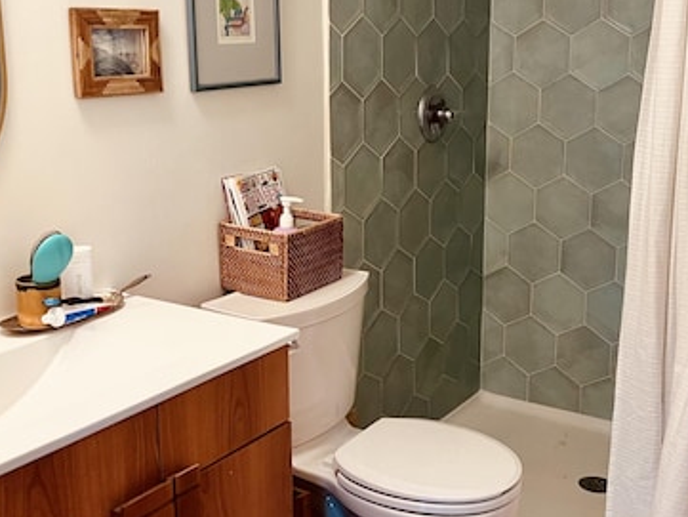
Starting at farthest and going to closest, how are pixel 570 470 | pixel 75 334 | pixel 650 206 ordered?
pixel 570 470, pixel 650 206, pixel 75 334

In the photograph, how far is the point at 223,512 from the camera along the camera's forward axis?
164 cm

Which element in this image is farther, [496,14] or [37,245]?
[496,14]

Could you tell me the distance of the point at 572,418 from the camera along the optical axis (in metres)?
3.31

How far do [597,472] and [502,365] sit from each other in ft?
1.82

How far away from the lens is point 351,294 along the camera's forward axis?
2200mm

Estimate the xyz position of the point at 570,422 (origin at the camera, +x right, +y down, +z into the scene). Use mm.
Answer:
(819, 591, 3312)

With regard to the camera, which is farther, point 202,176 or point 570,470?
point 570,470

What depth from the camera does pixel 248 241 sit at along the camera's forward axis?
2147mm

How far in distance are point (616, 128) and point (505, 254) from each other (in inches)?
24.3

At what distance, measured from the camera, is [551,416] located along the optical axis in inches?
132

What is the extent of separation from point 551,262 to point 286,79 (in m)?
1.36

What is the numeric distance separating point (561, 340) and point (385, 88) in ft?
3.99

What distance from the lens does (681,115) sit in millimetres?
2001

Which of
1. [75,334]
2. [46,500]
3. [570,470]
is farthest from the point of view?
[570,470]

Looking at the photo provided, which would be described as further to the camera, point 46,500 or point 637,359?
point 637,359

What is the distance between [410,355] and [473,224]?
1.88ft

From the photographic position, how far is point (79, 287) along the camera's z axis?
1812 mm

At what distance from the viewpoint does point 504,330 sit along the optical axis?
134 inches

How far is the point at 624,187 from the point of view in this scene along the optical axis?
3038 millimetres

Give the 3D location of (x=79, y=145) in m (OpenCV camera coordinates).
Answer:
(-0.52, -0.22, 1.85)

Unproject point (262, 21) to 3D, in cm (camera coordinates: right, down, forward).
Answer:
(-19, -56, 220)

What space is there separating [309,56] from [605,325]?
4.87ft
